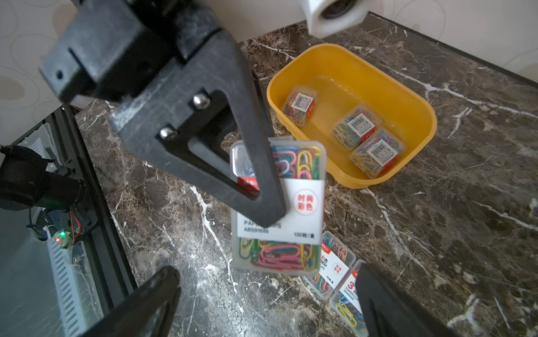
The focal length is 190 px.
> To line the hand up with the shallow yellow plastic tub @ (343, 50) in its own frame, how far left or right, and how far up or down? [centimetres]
13.0 centimetres right, 11.2 centimetres up
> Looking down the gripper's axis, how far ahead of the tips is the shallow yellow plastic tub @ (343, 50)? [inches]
12.6 inches
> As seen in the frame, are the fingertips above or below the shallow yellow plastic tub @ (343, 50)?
below
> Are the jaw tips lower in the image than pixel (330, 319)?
no
